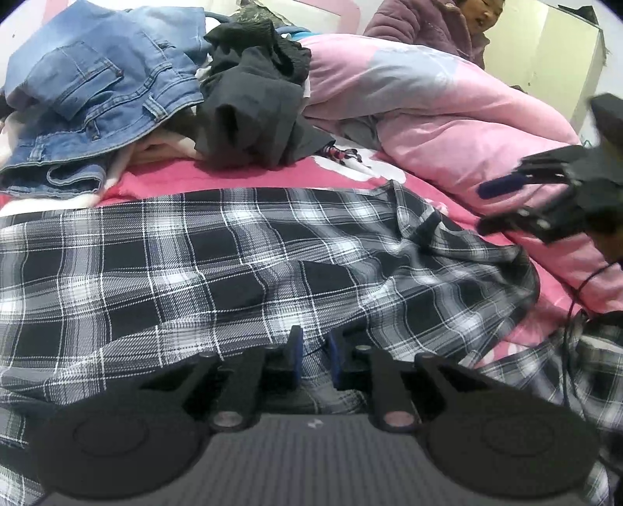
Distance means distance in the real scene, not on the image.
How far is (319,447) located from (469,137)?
0.485m

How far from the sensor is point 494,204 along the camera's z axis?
0.383 meters

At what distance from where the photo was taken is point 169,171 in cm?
26.7

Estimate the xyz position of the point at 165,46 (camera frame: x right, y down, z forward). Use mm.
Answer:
(-176, -261, 232)

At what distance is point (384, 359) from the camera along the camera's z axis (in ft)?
0.313

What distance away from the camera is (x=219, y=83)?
0.882 ft

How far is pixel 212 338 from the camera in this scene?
13.9cm

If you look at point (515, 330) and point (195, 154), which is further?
point (195, 154)

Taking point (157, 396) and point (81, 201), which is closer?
point (157, 396)

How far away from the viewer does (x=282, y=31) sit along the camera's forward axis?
1.574 feet

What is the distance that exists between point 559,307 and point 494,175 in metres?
0.218

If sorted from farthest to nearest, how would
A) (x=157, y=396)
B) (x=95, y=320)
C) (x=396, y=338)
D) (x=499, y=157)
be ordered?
(x=499, y=157) > (x=396, y=338) > (x=95, y=320) > (x=157, y=396)

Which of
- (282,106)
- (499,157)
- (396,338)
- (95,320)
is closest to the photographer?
(95,320)

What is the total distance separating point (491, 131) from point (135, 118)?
501 millimetres

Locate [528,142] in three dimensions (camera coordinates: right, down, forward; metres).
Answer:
(0.345, -0.206, 0.349)

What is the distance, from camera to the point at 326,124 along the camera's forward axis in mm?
494

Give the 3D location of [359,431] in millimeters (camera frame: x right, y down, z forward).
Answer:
(10, 36, 57)

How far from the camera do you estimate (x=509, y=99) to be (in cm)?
36.2

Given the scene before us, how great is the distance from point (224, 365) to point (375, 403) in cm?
5.0

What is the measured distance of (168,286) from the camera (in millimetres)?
152

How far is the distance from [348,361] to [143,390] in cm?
6.9

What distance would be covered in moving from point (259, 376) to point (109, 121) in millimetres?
299

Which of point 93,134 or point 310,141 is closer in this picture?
point 93,134
